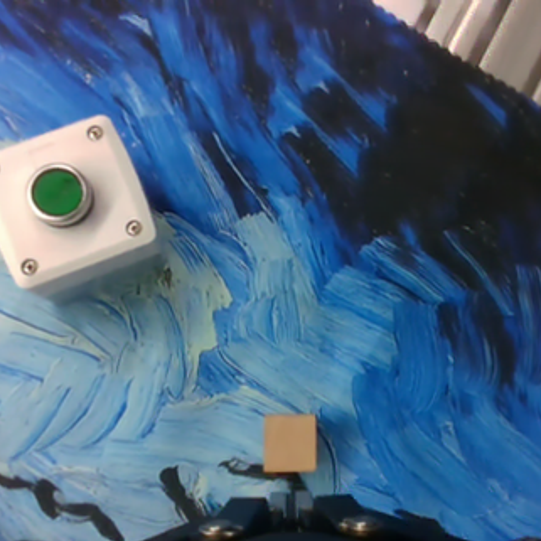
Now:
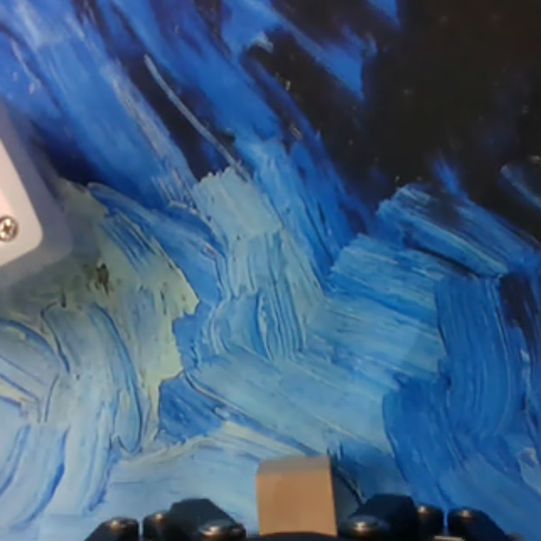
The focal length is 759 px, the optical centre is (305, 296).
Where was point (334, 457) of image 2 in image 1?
[316, 417]
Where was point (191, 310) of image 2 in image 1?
[226, 305]
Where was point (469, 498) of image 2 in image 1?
[406, 453]
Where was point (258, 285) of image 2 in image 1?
[274, 293]
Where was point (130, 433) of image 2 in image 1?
[176, 385]
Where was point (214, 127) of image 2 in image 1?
[255, 184]
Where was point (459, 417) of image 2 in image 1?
[404, 396]
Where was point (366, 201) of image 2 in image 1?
[353, 244]
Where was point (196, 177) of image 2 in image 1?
[239, 216]
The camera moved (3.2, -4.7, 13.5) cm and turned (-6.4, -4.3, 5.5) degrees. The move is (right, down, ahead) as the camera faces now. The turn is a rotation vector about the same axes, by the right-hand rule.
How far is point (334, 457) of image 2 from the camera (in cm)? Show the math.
Match in image 1: (316, 417)
Lens distortion: small
Without the rotation = (316, 417) rotated by (6.4, 4.3, -5.5) degrees = (380, 327)
Shift in y = 327 - 457 = -130 px
Pixels from centre = 327 - 296 = 31 px
Depth = (focal length * move down - pixels from centre * move ahead) / shift = (759 * (-4.7) - 31 * 13.5) / (-130) = (-3567.3 - 418.5) / (-130) = -3985.8 / (-130) = 30.7 cm
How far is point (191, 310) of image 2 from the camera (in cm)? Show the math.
Match in image 1: (226, 305)
Lens distortion: small
Without the rotation = (226, 305) rotated by (6.4, 4.3, -5.5) degrees = (280, 225)
Shift in x = 280 - 191 = 89 px
Pixels from centre = 280 - 305 = -25 px
Depth = (focal length * move right - pixels from centre * move ahead) / shift = (759 * 3.2 - (-25) * 13.5) / 89 = (2428.8 - (-337.5)) / 89 = 2766.3 / 89 = 31.1 cm
